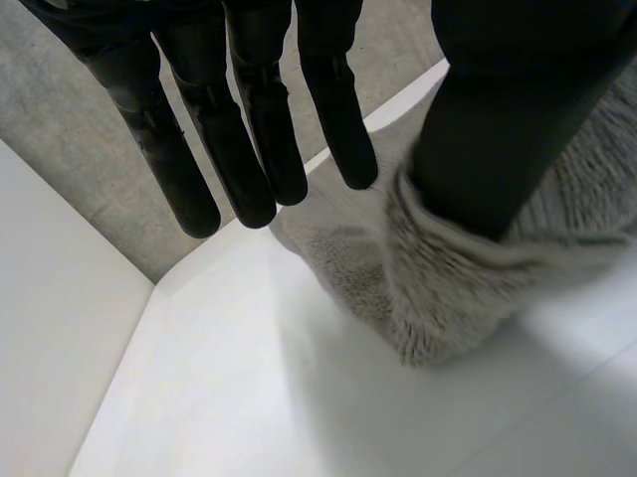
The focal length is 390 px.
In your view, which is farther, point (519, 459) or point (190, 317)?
point (190, 317)

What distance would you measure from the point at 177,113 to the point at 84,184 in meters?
0.18

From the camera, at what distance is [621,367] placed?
4.78 inches

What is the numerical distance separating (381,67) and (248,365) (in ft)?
1.70

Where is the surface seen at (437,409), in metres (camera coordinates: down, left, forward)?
(0.064, -0.045, 0.147)

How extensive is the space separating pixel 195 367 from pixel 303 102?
43.7 cm

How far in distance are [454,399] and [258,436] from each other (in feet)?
0.34

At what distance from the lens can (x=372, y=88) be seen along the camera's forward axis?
2.007 ft

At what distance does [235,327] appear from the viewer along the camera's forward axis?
307 millimetres

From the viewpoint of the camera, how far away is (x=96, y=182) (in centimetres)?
58.1

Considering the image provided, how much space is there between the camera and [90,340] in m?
0.42

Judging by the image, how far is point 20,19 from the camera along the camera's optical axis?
1.645 ft

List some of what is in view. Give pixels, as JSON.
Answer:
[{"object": "bunched cloth", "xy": [448, 298]}]

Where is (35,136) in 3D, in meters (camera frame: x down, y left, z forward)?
(-0.149, 0.401, 0.547)

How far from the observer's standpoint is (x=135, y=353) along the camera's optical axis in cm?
42.3

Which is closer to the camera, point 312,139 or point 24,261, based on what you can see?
point 24,261

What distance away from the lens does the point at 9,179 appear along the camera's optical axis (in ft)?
1.60

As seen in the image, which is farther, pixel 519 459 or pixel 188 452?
pixel 188 452
